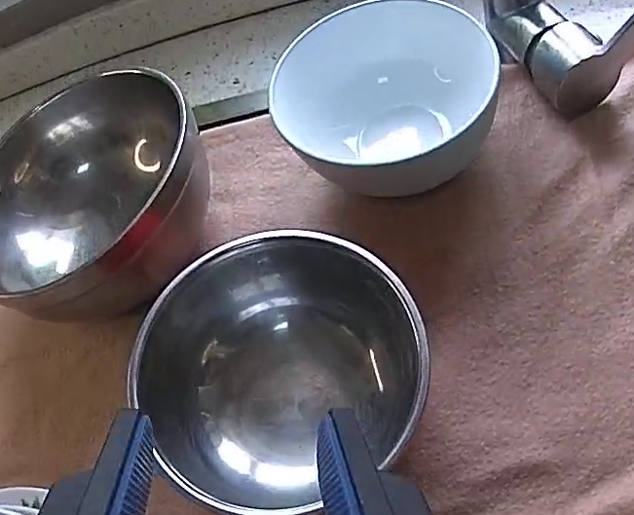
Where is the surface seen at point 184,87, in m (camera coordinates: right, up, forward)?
(-0.100, 0.132, 0.444)

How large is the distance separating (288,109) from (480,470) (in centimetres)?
18.4

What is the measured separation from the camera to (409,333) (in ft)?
0.70

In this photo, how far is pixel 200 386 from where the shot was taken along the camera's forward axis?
0.24 m

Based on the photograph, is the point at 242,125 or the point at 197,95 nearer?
the point at 242,125

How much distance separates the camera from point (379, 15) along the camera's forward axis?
0.29 meters

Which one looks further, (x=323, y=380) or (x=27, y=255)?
(x=27, y=255)

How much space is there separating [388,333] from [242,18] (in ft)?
1.11

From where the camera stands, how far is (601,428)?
222 millimetres

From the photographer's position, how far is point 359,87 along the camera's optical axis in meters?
0.30

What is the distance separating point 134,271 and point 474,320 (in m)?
0.15

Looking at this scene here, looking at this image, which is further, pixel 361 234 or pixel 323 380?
pixel 361 234

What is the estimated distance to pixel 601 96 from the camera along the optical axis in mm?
284

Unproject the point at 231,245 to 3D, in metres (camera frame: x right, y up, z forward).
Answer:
(-0.034, 0.005, 0.238)

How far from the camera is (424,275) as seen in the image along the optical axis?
27.5 centimetres

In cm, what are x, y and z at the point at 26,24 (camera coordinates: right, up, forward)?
(-25.2, 21.1, 46.2)

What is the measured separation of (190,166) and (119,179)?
6.7cm

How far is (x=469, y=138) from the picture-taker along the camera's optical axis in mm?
245

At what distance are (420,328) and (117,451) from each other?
132mm

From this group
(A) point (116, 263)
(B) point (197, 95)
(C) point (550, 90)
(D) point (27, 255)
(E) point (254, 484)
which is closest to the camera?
(E) point (254, 484)

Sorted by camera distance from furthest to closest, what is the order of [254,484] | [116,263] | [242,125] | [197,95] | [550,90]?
[197,95]
[242,125]
[550,90]
[116,263]
[254,484]

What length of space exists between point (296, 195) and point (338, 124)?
0.152ft

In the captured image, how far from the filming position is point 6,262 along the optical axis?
29.2 cm
